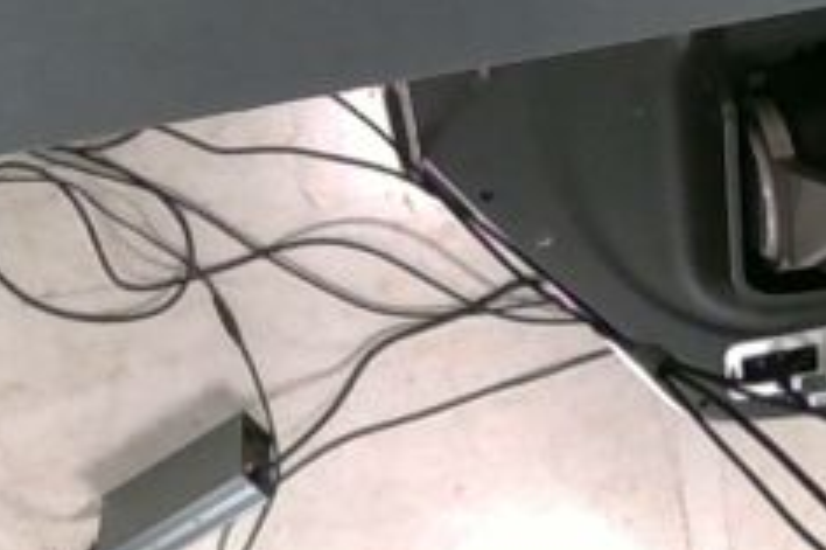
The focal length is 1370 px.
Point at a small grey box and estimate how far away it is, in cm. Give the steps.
Location: (208, 481)
Endpoints: (99, 543), (272, 444)
Apparent size = √((272 - 99)² + (543 - 444)²) = 199 px
Real size ≈ 24.4 cm
Depth = focal length · real size / apparent size = 1370 · 24.4 / 199 = 168.0 cm
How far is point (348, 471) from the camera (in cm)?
163.6
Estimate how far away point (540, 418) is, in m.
1.609
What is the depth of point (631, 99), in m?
0.998
